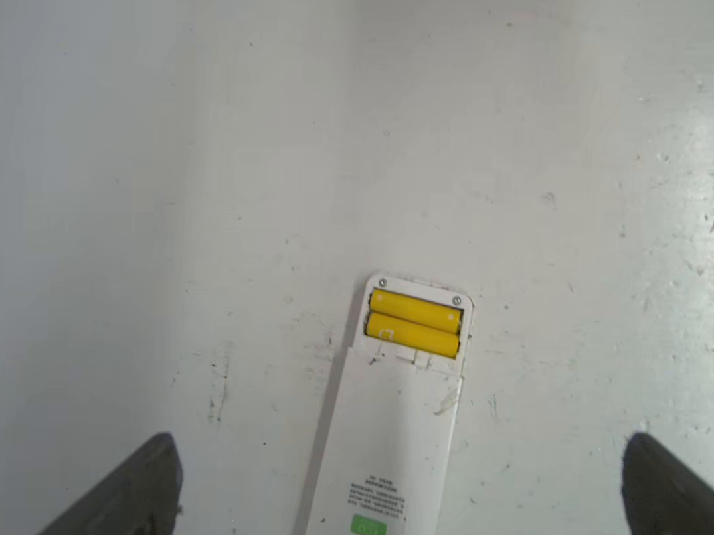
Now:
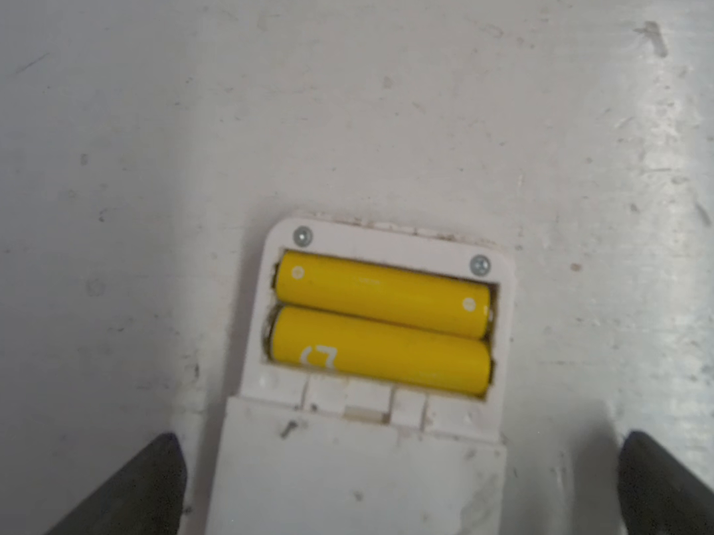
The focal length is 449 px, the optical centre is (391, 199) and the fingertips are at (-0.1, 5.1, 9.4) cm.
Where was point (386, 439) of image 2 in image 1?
[412, 369]
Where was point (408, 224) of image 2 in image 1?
[428, 281]
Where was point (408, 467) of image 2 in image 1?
[420, 382]
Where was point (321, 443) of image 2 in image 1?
[385, 368]
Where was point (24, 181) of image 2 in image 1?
[259, 249]
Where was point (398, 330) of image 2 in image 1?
[420, 326]
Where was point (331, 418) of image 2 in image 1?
[390, 359]
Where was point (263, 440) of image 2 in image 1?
[361, 365]
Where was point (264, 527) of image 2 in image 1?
[359, 402]
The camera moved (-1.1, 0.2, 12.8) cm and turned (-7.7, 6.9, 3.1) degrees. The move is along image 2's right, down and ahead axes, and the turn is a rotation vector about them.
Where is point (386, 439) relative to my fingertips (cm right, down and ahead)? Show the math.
Same point in image 1: (412, 369)
Lens distortion: small, but non-square pixels can throw off triangulation
Estimated depth: about 8.6 cm
Right of the camera: about -0.1 cm
Down from the camera: about 4.3 cm
Offset = (right, down, depth) - fingertips = (-0.1, 4.3, 8.6) - (-0.1, 5.1, 9.4) = (0.0, -0.8, -0.8) cm
Between the fingers? maybe
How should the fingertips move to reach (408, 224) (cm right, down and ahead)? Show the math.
Same point in image 1: (428, 281)
Lens distortion: small
With the camera's turn undone = (428, 281) rotated by (7.7, -6.9, -3.1) degrees = (376, 219)
Disparity in x = 376 - 408 = -32 px
Pixels from centre = 376 - 391 = -15 px
Depth = (focal length * move right - pixels from centre * move ahead) / disparity = (449 * (-1.1) - (-15) * 12.8) / (-32) = (-493.9 - (-192)) / (-32) = -301.9 / (-32) = 9.4 cm
Right of the camera = (x - centre x) * depth / focal length = (408 - 391) * 9.4 / 449 = 0.4 cm
Down from the camera = (y - centre y) * depth / focal length = (224 - 199) * 9.4 / 449 = 0.5 cm
Offset = (right, down, depth) - fingertips = (0.4, 0.5, 9.4) - (-0.1, 5.1, 9.4) = (0.5, -4.6, 0.0) cm
Between the fingers? no
